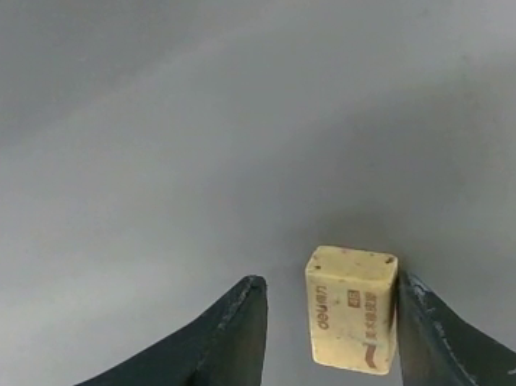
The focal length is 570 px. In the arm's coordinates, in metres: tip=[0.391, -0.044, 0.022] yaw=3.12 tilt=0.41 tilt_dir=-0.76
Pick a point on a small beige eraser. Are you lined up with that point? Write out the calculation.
Small beige eraser: at (350, 282)
Spot straight below the gripper: (330, 290)
Error right in the image ~ 0.007 m
Error up in the image ~ 0.009 m
Image right, in the arm's axes = (cos(yaw), sin(yaw)) = (cos(3.12), sin(3.12)) = (-1.000, 0.022)
Image up, in the arm's axes = (-sin(yaw), cos(yaw)) = (-0.022, -1.000)
Move = error right * image right + error up * image up = 0.007 * (-1.000, 0.022) + 0.009 * (-0.022, -1.000) = (-0.007, -0.009) m
Target = tip + move = (0.391, -0.044) + (-0.007, -0.009) = (0.384, -0.053) m
Length of the move = sqrt((-0.007)**2 + (-0.009)**2) = 0.011 m
Lined up (within 0.02 m)? 0.011 < 0.02, so yes
